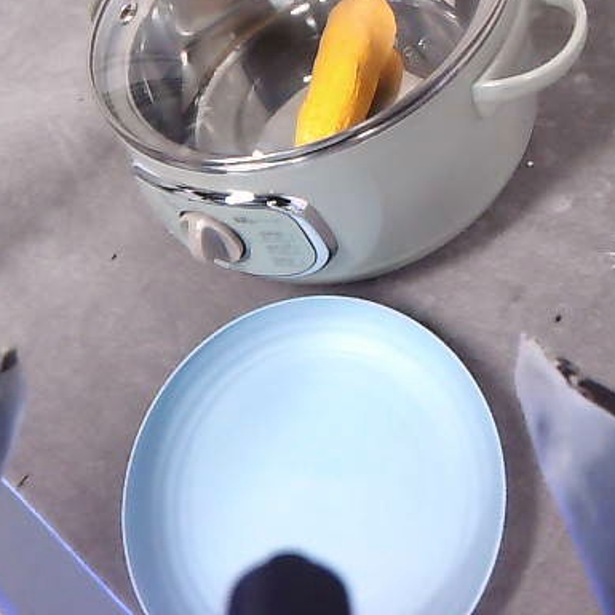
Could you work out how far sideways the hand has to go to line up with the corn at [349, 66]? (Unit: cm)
Right: 4.2 cm
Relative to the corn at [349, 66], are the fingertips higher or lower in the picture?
Lower
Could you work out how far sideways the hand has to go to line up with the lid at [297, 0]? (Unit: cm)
Right: 1.5 cm
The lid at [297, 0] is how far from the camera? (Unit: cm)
49.4 cm
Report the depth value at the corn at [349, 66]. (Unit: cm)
41.7 cm
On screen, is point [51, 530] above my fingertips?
No
